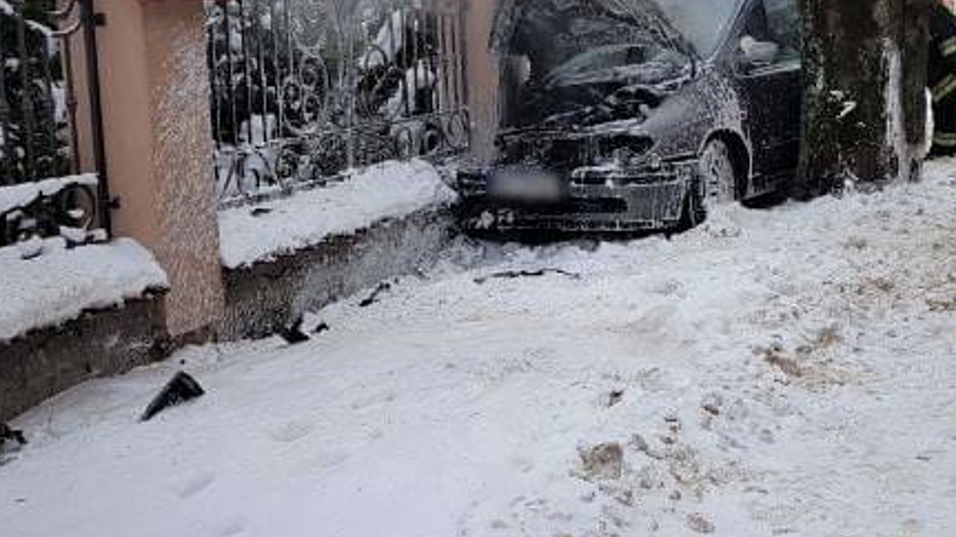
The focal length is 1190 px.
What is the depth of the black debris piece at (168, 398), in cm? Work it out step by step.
Opposite edges: (139, 420), (205, 391)
Real size ~ 28.0 cm
Size in the image = sqrt((205 - 139)**2 + (420 - 391)**2) = 72 px
Depth = focal length * real size / size in the image = 1190 * 28.0 / 72 = 462.8 cm
